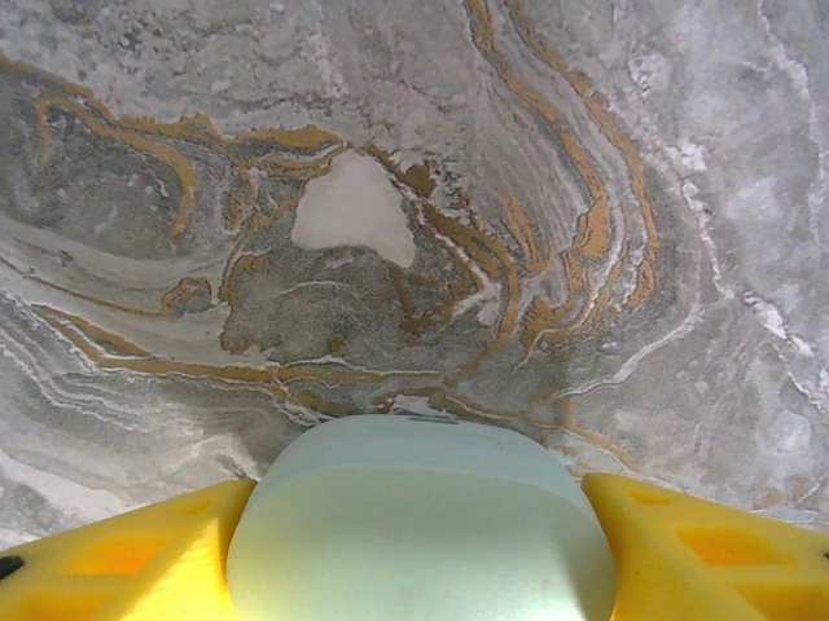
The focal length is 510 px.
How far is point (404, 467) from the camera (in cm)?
7.2
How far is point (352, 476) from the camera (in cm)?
7.1
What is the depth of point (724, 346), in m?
0.092
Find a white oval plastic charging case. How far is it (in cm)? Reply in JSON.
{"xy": [384, 518], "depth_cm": 7.1}
